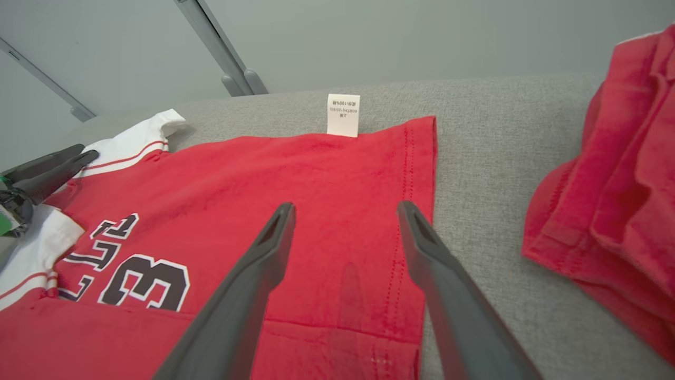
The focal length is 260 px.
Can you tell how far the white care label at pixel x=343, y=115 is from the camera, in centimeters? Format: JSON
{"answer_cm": 19.3}
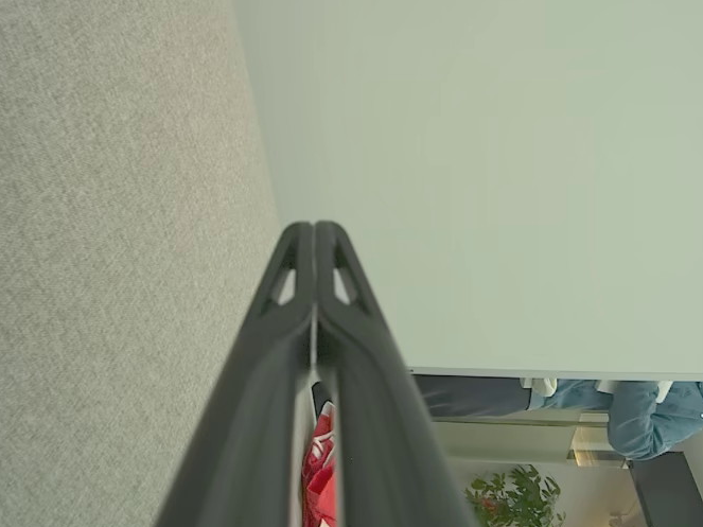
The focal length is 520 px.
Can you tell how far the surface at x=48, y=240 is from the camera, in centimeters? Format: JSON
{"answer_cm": 16.5}
